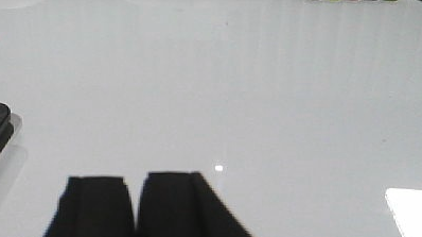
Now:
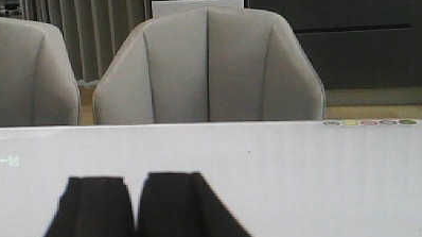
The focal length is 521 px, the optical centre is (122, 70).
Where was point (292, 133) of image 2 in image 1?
[271, 6]
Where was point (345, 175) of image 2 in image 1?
[321, 46]
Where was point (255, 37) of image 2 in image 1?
out of view
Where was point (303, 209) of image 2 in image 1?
[277, 77]
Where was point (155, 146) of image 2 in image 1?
[132, 15]
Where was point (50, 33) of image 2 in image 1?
out of view
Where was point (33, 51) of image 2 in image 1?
out of view
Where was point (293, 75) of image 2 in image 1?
out of view
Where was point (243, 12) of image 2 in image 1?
out of view
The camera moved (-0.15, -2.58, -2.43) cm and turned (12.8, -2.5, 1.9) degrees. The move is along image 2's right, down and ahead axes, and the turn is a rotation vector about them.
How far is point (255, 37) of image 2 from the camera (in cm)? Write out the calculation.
Same point in image 1: out of view, so can't triangulate
Estimated depth ≈ 115.2 cm
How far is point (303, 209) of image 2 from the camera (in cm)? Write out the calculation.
Same point in image 1: (277, 77)
Lens distortion: small
Without the rotation = (277, 77) rotated by (-12.8, 2.5, -1.9) degrees = (309, 191)
Shift in y = 191 - 209 = -18 px
Pixels from centre = 191 - 70 = 121 px
Depth = (focal length * move down - pixels from centre * move ahead) / shift = (521 * (-2.58) - 121 * (-2.43)) / (-18) = (-1344.18 - (-294.03)) / (-18) = -1050.15 / (-18) = 58.3 cm
